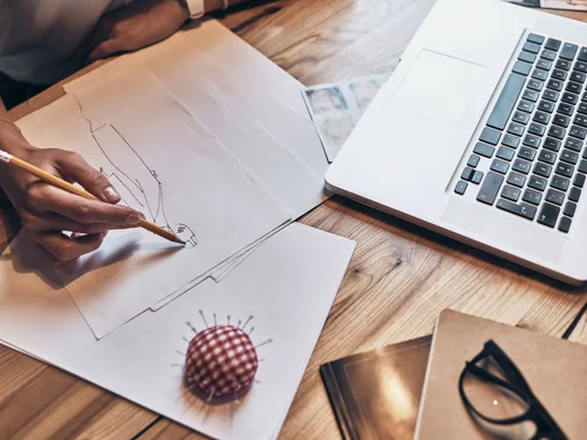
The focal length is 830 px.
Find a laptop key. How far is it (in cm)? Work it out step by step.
Position in the image: (507, 101)
Opposite edges: (493, 127), (518, 75)
Size in pixels = √((518 - 493)² + (127 - 75)²) = 58 px
Actual size ≈ 5.6 cm
Depth = focal length · actual size / size in pixels = 830 · 5.6 / 58 = 80.1 cm
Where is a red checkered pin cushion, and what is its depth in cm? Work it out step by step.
Position in the image: (221, 361)
Opposite edges: (187, 379), (252, 344)
Size in pixels = √((252 - 187)² + (379 - 344)²) = 74 px
Actual size ≈ 5.9 cm
Depth = focal length · actual size / size in pixels = 830 · 5.9 / 74 = 66.2 cm
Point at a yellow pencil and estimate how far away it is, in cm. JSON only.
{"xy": [75, 189], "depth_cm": 73.6}
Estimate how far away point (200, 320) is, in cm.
71.4
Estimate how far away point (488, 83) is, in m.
0.833
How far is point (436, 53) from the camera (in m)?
0.868
